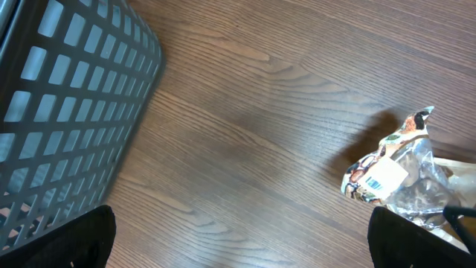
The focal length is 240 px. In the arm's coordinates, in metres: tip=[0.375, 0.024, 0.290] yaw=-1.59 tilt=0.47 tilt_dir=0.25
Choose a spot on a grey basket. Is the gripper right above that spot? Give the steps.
Grey basket: at (83, 60)
Going straight down, the gripper lands at: (263, 154)
Gap right in the picture ~ -0.172 m
Gap up in the picture ~ 0.105 m
Picture right, in the arm's axes = (cos(yaw), sin(yaw)) = (cos(-1.59), sin(-1.59)) = (-0.019, -1.000)
Picture up, in the arm's axes = (-sin(yaw), cos(yaw)) = (1.000, -0.019)
Move = gap right * picture right + gap up * picture up = -0.172 * (-0.019, -1.000) + 0.105 * (1.000, -0.019) = (0.108, 0.170) m
Goal = tip + move = (0.375, 0.024) + (0.108, 0.170) = (0.483, 0.194) m
Distance to move = sqrt(0.108**2 + 0.170**2) = 0.201 m
Lined up (within 0.02 m)? 0.201 >= 0.02, so no
